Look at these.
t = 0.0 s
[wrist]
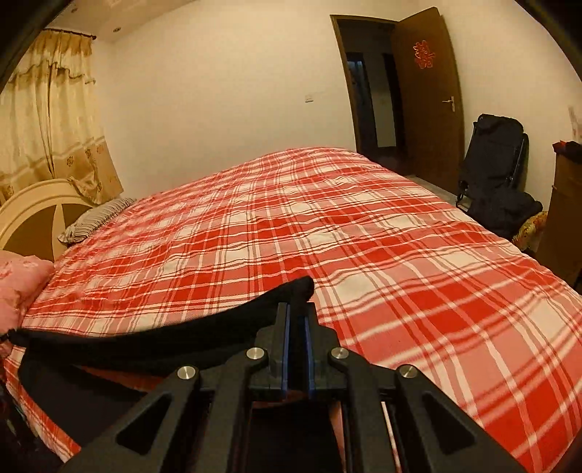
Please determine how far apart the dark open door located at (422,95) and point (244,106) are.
Straight line: 1.89 metres.
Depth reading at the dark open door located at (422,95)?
Its depth is about 1.67 metres.
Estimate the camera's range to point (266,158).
Point (266,158) sits about 1.38 metres away.
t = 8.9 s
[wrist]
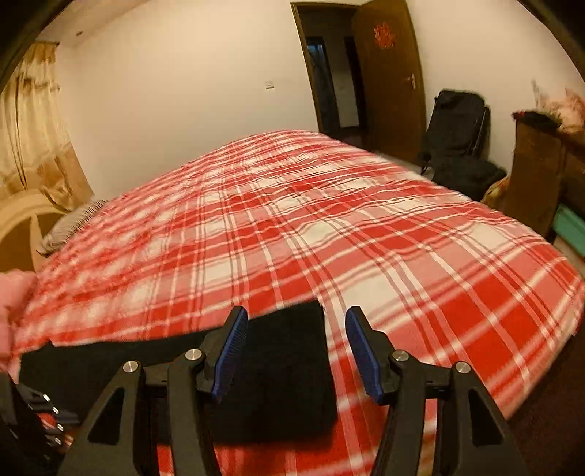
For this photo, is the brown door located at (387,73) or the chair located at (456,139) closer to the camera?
The chair, I think.
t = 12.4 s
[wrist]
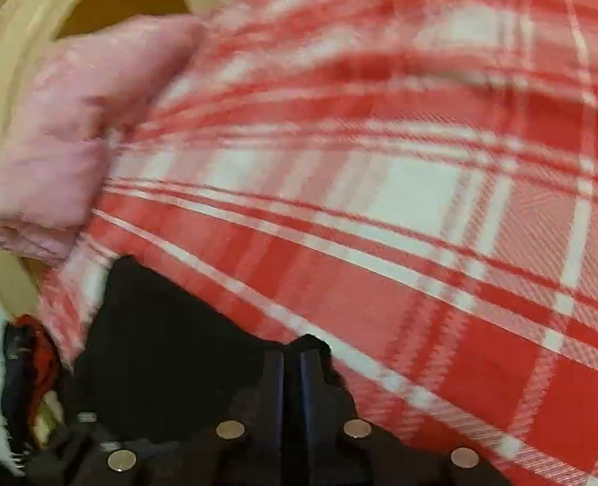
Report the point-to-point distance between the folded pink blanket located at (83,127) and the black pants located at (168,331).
0.43 metres
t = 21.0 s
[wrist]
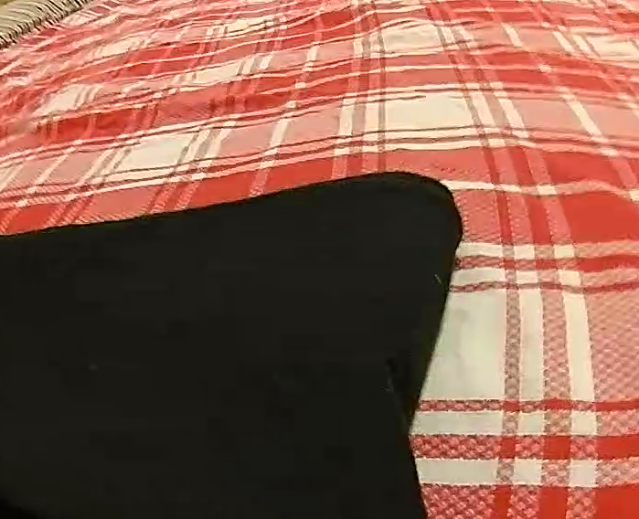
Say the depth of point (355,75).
Somewhere near 0.37 metres.
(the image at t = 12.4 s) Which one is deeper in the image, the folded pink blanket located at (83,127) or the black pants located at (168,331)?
My answer is the folded pink blanket.
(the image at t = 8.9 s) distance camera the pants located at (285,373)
That's 0.14 metres.
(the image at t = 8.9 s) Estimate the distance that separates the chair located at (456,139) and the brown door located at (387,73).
About 1.15 metres.
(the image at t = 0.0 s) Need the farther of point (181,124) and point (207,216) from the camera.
Point (181,124) is deeper.
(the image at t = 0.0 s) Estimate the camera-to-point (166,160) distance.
Roughly 1.93 metres.
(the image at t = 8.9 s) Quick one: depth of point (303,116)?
It's about 2.11 metres away.
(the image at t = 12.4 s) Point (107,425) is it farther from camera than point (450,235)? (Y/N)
Y
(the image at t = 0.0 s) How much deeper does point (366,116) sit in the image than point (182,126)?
Point (366,116) sits 1.37 metres further back.
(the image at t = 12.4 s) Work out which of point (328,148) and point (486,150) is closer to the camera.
Point (486,150) is nearer.
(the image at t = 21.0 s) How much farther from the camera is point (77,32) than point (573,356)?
Point (77,32) sits 0.77 metres further back.
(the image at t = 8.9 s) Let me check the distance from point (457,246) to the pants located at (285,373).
I get 0.21 metres.
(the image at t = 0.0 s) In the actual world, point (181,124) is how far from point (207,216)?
I get 1.87 metres.
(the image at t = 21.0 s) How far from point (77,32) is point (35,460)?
0.98 metres or so.
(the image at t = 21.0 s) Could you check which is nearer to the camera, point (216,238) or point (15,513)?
The nearer one is point (15,513).
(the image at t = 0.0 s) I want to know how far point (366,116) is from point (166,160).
Around 3.15 metres, point to point.
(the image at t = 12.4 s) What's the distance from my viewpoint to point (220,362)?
It's roughly 0.16 metres from the lens.
